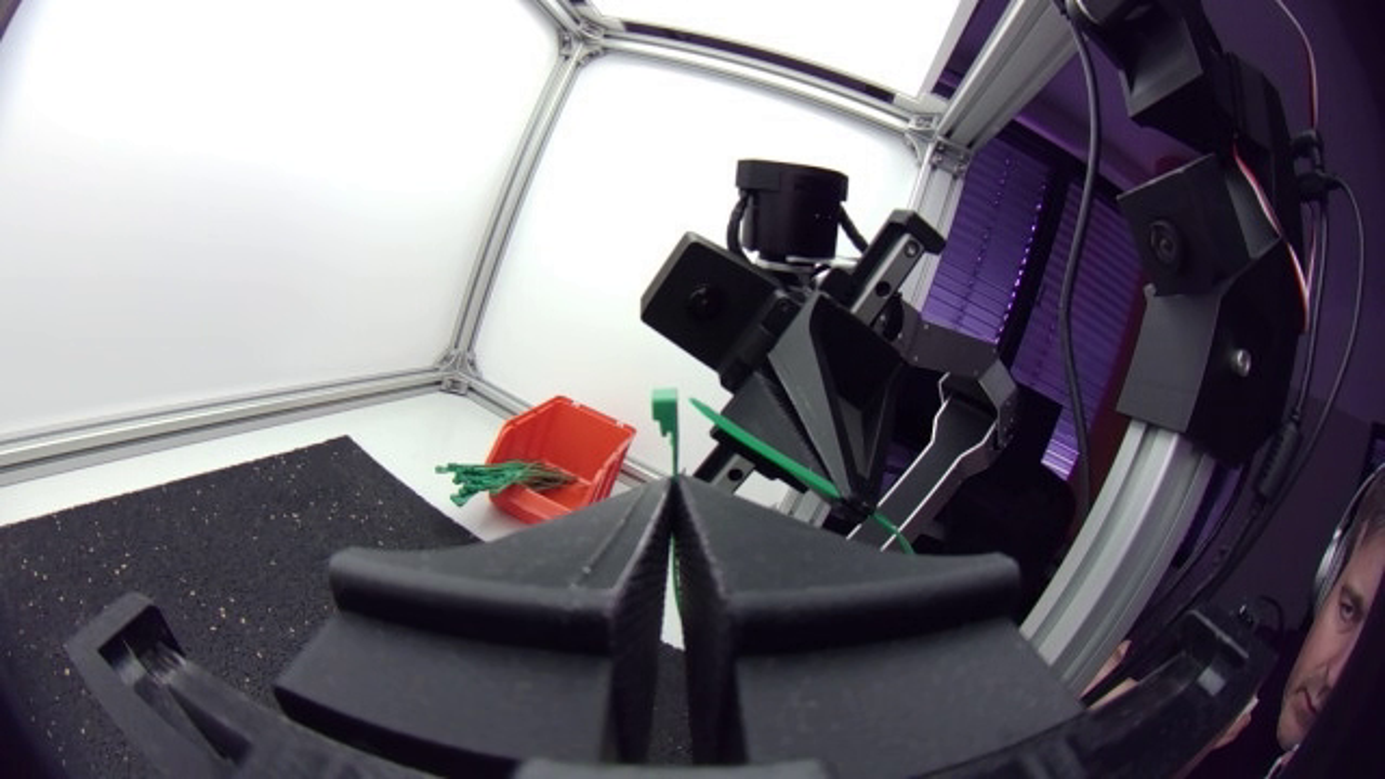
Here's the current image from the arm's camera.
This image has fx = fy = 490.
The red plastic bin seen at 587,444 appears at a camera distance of 77.7cm.
